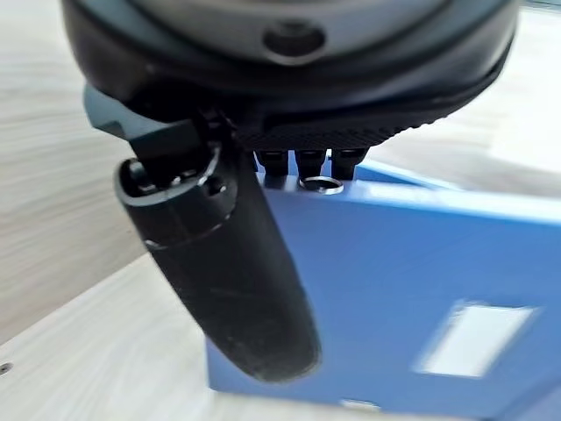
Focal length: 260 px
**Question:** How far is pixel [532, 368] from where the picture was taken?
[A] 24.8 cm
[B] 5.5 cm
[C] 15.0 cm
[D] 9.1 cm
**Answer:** C

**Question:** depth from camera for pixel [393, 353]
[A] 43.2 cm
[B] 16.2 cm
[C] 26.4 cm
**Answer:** B

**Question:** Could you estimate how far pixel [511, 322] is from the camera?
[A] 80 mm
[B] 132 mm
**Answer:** B

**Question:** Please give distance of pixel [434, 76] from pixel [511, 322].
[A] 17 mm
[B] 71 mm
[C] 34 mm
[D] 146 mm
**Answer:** D

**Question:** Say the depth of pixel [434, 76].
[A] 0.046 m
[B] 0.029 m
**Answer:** A

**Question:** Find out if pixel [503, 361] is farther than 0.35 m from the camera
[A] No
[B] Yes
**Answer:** A

